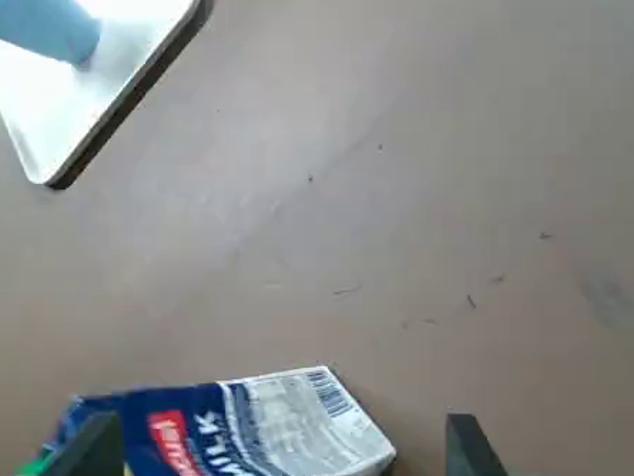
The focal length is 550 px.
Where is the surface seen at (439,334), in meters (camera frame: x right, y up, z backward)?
(0.073, -0.057, -0.330)

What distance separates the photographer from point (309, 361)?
0.370m

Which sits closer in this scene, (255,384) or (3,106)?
(255,384)

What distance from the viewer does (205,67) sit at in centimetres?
47.0

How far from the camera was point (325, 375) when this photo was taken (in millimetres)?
351

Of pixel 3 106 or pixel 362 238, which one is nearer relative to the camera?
pixel 362 238

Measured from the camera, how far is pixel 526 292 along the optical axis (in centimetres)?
30.9

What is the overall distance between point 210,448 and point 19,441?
35.7 cm

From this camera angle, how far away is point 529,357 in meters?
0.303

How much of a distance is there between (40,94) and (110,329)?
0.282m

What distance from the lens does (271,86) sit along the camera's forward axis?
0.430m

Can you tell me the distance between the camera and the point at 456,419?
134mm

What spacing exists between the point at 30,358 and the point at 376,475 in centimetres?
36.0

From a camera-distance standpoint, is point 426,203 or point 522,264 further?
point 426,203

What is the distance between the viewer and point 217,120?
1.484 ft

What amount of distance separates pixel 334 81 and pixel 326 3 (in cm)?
6.8

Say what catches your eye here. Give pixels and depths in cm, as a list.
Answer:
- carton (231, 452): 24.3 cm

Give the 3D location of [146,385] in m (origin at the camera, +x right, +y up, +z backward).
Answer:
(-0.135, -0.117, -0.439)
